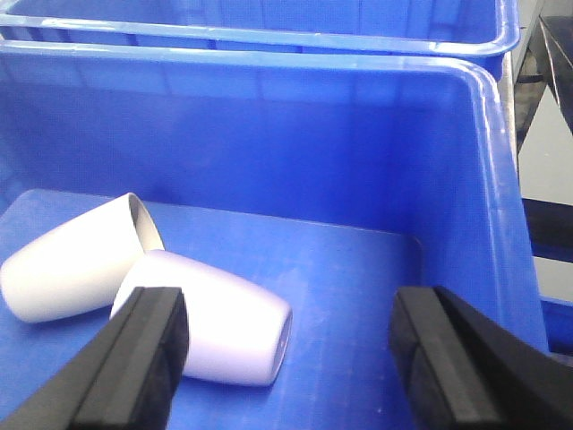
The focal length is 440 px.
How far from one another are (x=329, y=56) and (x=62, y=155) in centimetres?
26.5

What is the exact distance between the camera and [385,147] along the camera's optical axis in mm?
318

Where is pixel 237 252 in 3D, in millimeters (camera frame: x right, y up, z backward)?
(-43, -46, -384)

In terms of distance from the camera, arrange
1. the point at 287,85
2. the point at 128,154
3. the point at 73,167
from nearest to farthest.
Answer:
1. the point at 287,85
2. the point at 128,154
3. the point at 73,167

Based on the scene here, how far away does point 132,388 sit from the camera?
0.076 meters

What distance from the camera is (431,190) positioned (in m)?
0.327

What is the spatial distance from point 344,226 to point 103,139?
22.1 cm

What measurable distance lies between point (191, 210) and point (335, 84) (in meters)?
0.197

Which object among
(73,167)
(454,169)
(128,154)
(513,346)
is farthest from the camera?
(73,167)

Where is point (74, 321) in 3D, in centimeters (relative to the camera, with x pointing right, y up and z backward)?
(-16.9, -9.7, -35.4)

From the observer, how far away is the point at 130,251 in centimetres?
30.7

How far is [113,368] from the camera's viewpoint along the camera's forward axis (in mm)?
81

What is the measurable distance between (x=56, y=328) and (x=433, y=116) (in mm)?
324

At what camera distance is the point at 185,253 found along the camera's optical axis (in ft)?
1.273

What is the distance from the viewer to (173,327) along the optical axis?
98mm

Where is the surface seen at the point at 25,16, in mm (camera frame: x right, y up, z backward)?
(-225, 157, -384)

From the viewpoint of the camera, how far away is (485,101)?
9.71 inches

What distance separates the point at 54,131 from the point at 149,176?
0.087m

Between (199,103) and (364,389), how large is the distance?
0.765 ft

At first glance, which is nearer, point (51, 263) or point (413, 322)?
point (413, 322)

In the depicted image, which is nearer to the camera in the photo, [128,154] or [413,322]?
[413,322]

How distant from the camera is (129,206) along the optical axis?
1.078 feet

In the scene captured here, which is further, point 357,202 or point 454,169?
point 357,202
